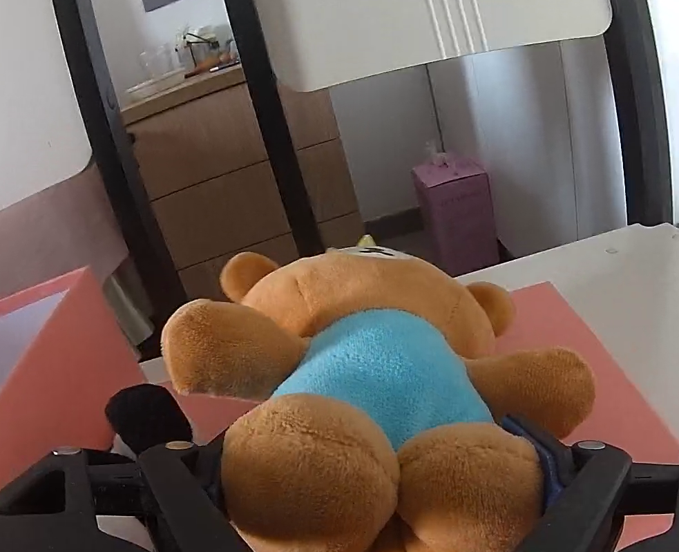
<question>Seen from the camera, which is farther off, the coral sheet at (609, 384) or the bear at (374, 377)? Reply in plain English.</question>
<answer>The coral sheet is further away.</answer>
<question>What distance separates the coral sheet at (609, 384) from the bear at (374, 377) in m? Reply in plain English.</question>
<answer>Roughly 0.156m.</answer>
<question>Which is closer: the surface at (600, 479), the surface at (447, 168)? Reply in plain English.</question>
<answer>The surface at (600, 479) is closer to the camera.</answer>
<question>Is it the surface at (437, 213) or the surface at (118, 550) that's farther from the camera? Reply in plain English.</question>
<answer>The surface at (437, 213), it's more distant.</answer>
<question>What distance separates the surface at (401, 404) from the camera in m? Reply in plain English.</question>
<answer>Close to 0.120m.</answer>
<question>How far off is the surface at (400, 202) from whoever took this picture in m? Reply in plain English.</question>
<answer>1.311m from the camera.</answer>
